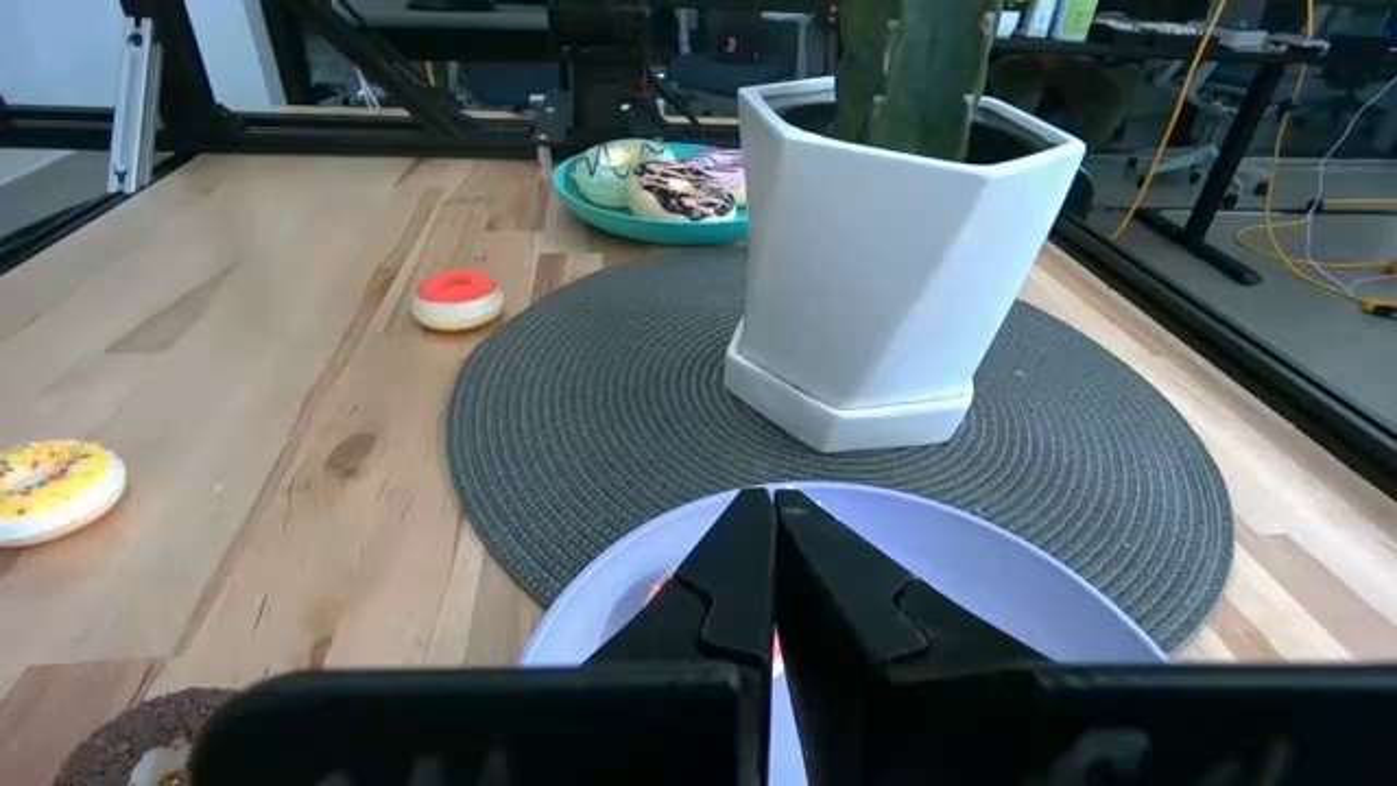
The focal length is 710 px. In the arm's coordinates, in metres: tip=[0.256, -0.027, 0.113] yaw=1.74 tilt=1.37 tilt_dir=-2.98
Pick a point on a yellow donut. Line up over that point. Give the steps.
Yellow donut: at (60, 477)
Where the gripper would land: below the image
Error right in the image ≈ -0.249 m
Error up in the image ≈ 0.124 m
Image right, in the arm's axes = (cos(yaw), sin(yaw)) = (cos(1.74), sin(1.74)) = (-0.168, 0.986)
Image up, in the arm's axes = (-sin(yaw), cos(yaw)) = (-0.986, -0.168)
Move = error right × image right + error up × image up = -0.249 × (-0.168, 0.986) + 0.124 × (-0.986, -0.168) = (-0.080, -0.266) m
Target = tip + move = (0.256, -0.027) + (-0.080, -0.266) = (0.176, -0.293) m
Distance to move = √((-0.080)² + (-0.266)²) = 0.278 m
Lined up to begin with (within 0.02 m)? 0.278 ≥ 0.02, so no
